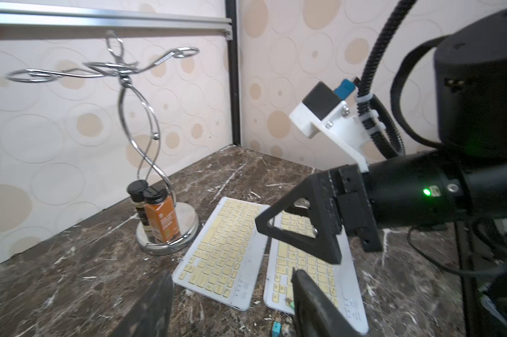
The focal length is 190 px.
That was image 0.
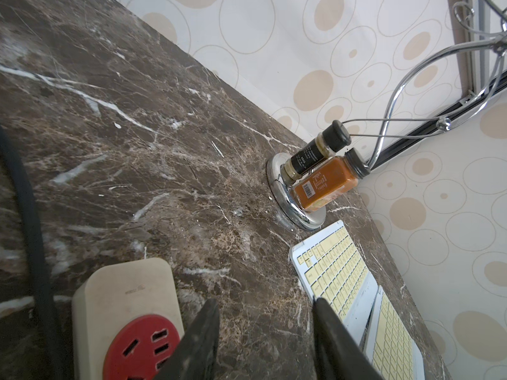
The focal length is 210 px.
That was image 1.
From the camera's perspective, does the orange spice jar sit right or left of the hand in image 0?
left
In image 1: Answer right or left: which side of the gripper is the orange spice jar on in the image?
right
